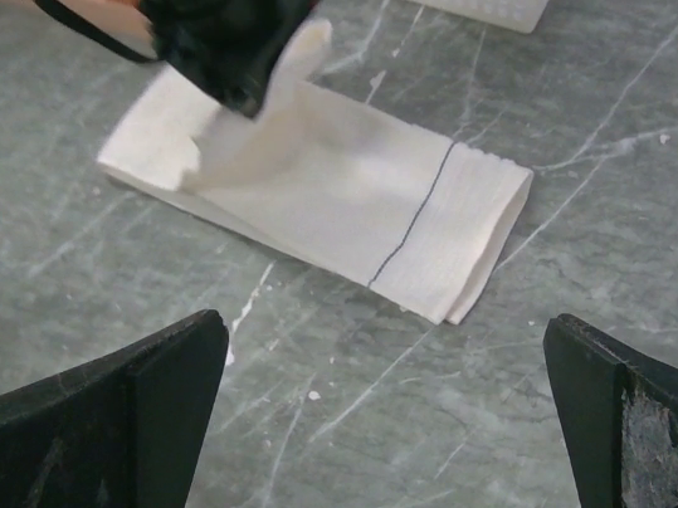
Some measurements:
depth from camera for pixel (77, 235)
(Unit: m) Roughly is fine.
Pixel (77, 235) sits about 0.52 m away.
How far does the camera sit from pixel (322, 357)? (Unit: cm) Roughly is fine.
Somewhere near 42 cm.
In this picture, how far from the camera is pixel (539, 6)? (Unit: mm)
I'd estimate 477 mm.
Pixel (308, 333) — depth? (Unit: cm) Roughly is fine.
Roughly 43 cm from the viewpoint.
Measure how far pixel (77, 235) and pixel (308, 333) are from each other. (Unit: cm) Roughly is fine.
approx 24 cm
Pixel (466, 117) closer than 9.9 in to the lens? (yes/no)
No
